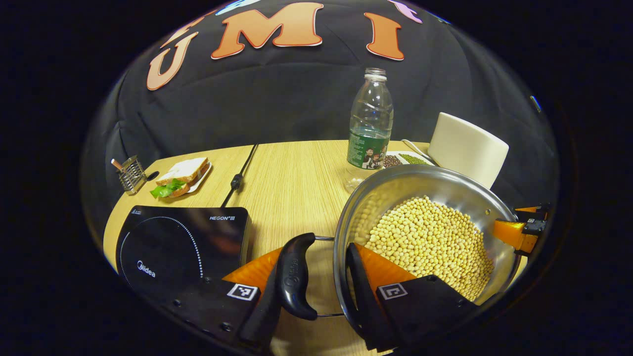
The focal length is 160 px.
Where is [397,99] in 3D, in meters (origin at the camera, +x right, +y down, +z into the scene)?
(0.267, -0.296, 0.402)

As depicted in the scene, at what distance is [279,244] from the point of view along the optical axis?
17.7 cm

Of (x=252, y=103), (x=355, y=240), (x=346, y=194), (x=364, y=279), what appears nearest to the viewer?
(x=364, y=279)

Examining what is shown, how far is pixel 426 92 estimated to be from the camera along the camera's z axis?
1.181 ft

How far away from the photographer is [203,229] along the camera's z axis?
14.0 centimetres

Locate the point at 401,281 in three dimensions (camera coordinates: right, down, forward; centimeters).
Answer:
(5.2, 7.1, 6.7)

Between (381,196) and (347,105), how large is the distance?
0.382 m

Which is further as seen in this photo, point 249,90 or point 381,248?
point 249,90

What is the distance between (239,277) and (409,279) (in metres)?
0.109

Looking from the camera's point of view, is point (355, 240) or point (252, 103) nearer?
point (355, 240)

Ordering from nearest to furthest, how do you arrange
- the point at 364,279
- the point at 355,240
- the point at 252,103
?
1. the point at 364,279
2. the point at 355,240
3. the point at 252,103

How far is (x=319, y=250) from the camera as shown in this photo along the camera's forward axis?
0.569ft

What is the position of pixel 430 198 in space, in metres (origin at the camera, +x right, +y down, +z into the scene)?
(0.177, 0.032, 0.197)

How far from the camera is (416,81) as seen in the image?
340mm

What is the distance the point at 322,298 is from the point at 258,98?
505 mm

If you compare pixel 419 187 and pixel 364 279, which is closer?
pixel 364 279

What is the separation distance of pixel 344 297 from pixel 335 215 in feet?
0.498

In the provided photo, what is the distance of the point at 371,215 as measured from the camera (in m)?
0.169

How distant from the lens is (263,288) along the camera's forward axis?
2.69 inches

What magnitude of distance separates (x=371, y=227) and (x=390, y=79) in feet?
1.595

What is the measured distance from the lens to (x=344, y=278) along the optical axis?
0.084 meters

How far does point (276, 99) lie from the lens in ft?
1.275

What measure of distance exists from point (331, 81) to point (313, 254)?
47.3cm
